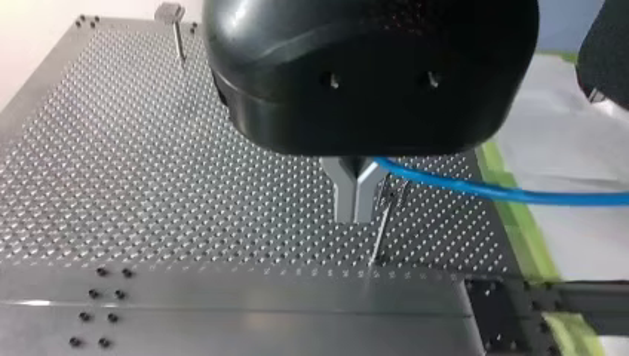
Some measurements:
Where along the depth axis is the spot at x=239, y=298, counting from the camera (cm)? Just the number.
53.5

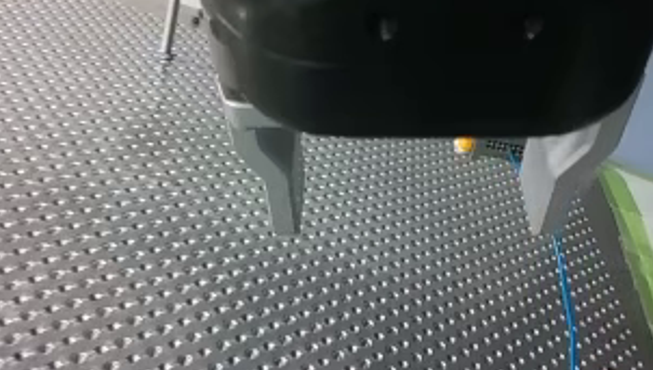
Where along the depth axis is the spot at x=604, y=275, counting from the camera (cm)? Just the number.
66.3

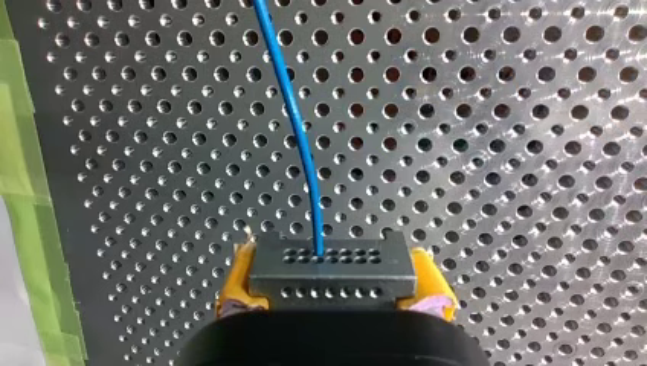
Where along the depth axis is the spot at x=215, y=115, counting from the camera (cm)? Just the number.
28.5

